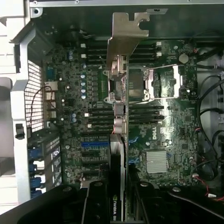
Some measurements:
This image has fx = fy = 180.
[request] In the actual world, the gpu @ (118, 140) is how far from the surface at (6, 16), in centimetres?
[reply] 20.5 centimetres
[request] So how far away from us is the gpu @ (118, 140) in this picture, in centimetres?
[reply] 14.2 centimetres
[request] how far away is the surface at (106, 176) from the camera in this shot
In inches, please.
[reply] 4.9 inches
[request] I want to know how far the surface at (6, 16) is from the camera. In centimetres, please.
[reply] 21.8 centimetres
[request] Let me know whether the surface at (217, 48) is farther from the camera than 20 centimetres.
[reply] yes
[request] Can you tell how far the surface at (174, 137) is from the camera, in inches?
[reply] 15.0 inches
